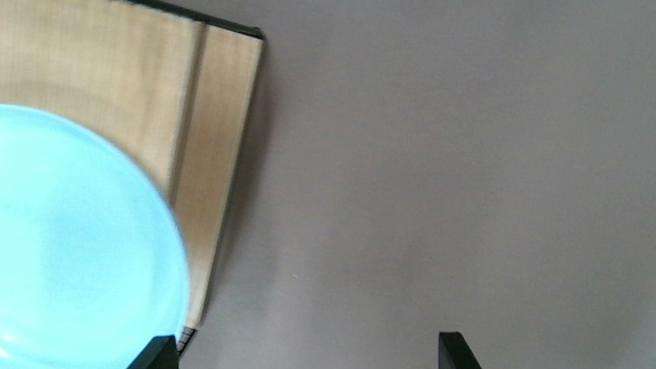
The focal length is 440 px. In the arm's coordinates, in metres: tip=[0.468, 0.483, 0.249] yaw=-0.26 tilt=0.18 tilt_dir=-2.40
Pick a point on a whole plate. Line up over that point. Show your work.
Whole plate: pixel (79, 266)
Going straight down, the gripper lands at: (349, 174)
Error right in the image ~ -0.154 m
Error up in the image ~ -0.018 m
Image right, in the arm's axes = (cos(yaw), sin(yaw)) = (cos(-0.26), sin(-0.26)) = (0.966, -0.257)
Image up, in the arm's axes = (-sin(yaw), cos(yaw)) = (0.257, 0.966)
Move = error right * image right + error up * image up = -0.154 * (0.966, -0.257) + (-0.018) * (0.257, 0.966) = (-0.153, 0.022) m
Target = tip + move = (0.468, 0.483) + (-0.153, 0.022) = (0.315, 0.505) m
Distance to move = sqrt((-0.153)**2 + 0.022**2) = 0.155 m
Lined up before the move (within 0.02 m)? 0.155 >= 0.02, so no
